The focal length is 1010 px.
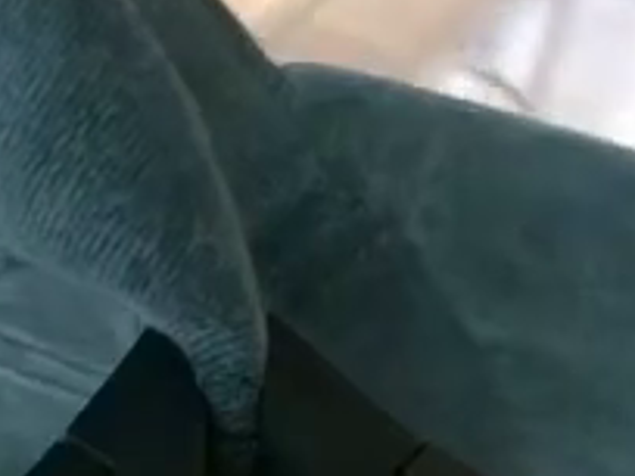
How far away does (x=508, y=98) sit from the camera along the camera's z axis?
0.883ft

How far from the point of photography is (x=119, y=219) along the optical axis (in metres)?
0.099

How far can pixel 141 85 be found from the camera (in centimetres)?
10.6

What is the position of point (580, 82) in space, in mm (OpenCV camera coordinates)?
(64, -39, 265)

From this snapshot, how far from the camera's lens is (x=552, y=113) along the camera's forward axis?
267 millimetres

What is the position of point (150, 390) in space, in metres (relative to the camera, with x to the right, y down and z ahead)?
(-0.014, 0.012, 0.082)

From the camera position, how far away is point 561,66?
26.6 cm

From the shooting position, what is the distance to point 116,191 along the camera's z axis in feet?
0.327

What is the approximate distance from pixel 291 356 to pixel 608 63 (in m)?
0.194

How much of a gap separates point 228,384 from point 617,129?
0.651 ft

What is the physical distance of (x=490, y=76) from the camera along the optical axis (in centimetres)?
27.0

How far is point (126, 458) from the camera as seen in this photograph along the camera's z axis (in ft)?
0.229

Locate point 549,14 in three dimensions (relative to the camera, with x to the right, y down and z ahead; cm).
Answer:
(5.7, -5.7, 26.6)

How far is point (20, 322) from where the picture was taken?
12.2cm
